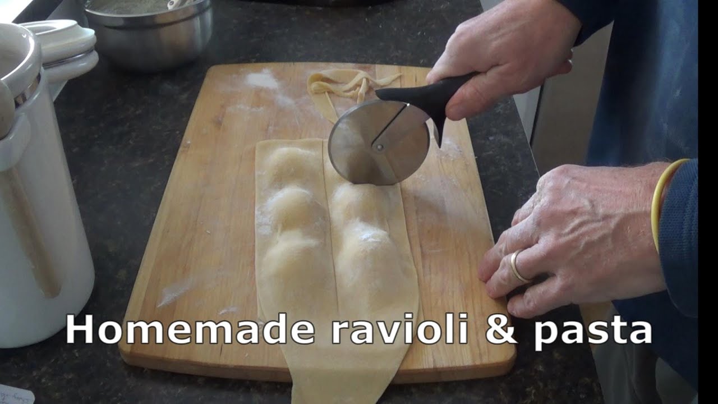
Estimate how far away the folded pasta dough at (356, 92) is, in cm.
109.6
